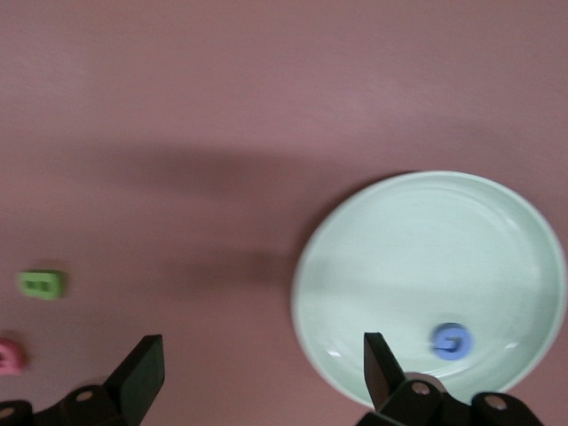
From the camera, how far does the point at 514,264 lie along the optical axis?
0.264 m

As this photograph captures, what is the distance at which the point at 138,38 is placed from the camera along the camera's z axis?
245 mm

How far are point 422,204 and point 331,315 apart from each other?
4.47 inches

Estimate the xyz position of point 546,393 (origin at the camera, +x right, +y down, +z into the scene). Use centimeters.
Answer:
(22.4, 15.4, 29.4)

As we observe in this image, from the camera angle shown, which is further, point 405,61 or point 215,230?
point 215,230

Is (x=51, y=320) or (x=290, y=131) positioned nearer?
(x=290, y=131)

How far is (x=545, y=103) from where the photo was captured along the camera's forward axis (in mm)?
244

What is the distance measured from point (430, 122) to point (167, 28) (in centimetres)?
20.1

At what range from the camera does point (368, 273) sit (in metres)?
0.273

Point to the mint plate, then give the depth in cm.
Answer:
[426,230], 26.4 cm

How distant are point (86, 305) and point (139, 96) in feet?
0.599

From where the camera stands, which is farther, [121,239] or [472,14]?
[121,239]

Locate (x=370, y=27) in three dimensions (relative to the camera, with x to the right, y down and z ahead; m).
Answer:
(0.059, -0.130, 0.237)

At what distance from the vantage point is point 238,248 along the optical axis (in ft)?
0.908

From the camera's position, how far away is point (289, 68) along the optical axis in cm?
24.6

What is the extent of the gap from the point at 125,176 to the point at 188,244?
0.072 m

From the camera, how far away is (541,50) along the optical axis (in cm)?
23.6

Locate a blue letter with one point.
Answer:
(452,342)

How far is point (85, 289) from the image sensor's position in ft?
0.953
